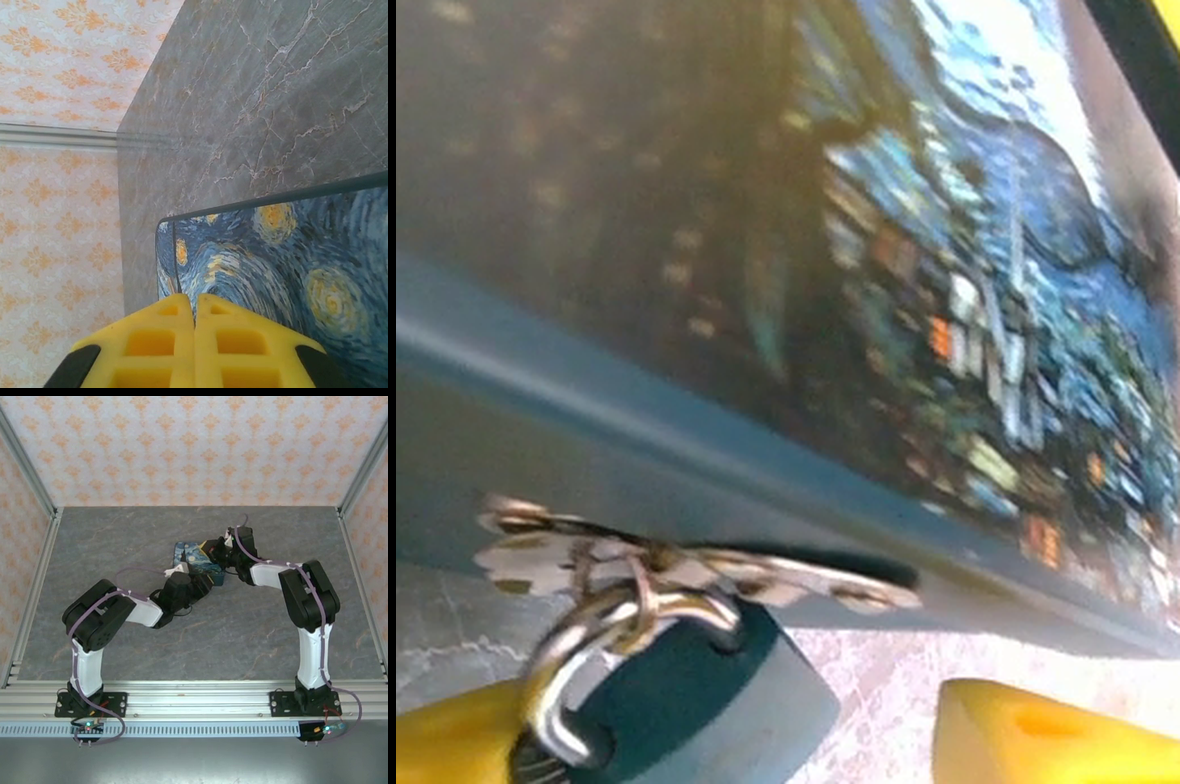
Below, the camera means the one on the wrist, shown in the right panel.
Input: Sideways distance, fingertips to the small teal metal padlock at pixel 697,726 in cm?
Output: 0.5 centimeters to the left
